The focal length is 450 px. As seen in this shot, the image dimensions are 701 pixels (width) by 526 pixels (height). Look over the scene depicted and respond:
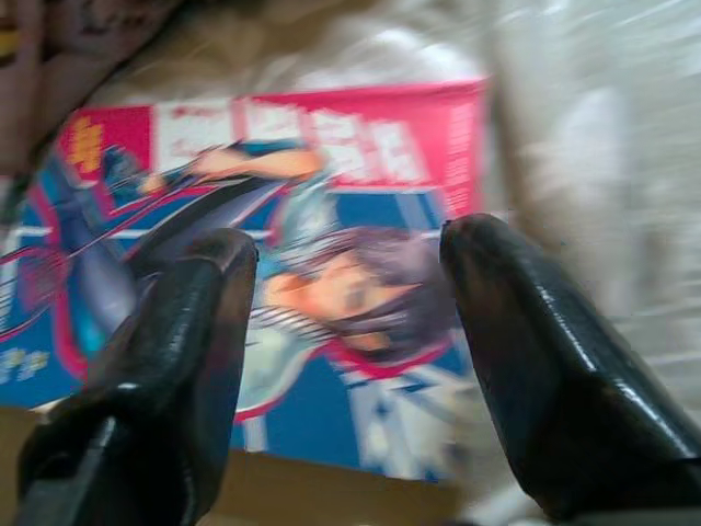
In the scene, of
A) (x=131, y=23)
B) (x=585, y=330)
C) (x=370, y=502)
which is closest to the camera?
(x=585, y=330)

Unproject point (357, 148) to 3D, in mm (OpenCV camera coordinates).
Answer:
(5, -49, 190)

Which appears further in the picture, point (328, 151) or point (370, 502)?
point (328, 151)

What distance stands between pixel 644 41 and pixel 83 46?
271 mm

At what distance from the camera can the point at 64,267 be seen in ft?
0.655

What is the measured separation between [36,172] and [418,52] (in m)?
0.211

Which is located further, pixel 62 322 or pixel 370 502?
pixel 62 322

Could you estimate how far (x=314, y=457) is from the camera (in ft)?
0.460

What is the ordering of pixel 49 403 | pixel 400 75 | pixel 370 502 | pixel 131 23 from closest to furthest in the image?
pixel 370 502
pixel 49 403
pixel 400 75
pixel 131 23

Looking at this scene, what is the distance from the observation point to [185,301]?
0.063m

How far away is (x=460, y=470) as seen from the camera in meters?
0.125

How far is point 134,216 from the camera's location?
8.12 inches

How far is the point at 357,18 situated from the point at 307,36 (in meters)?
0.028

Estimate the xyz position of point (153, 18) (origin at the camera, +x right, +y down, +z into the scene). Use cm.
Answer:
(-10.7, -13.7, 24.5)

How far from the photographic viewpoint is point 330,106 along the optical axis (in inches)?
8.14

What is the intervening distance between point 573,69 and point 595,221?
73mm

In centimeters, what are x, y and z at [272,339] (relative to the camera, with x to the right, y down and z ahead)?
(-2.7, 2.9, 16.3)

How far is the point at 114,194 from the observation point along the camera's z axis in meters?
0.215

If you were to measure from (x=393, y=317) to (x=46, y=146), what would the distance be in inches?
8.67

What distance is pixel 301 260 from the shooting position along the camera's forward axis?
0.571ft

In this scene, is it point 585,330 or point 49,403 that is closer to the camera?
point 585,330

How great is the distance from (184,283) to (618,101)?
17.9 centimetres

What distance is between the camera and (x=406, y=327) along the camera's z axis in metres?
0.149
